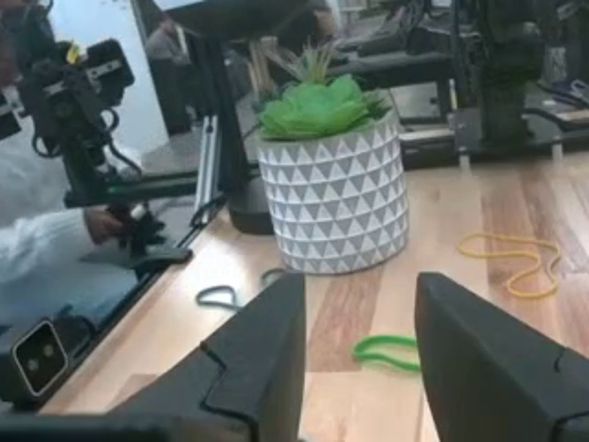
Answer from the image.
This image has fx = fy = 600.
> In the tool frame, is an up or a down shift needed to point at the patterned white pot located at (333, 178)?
down
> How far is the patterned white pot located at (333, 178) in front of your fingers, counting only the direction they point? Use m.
0.382 metres
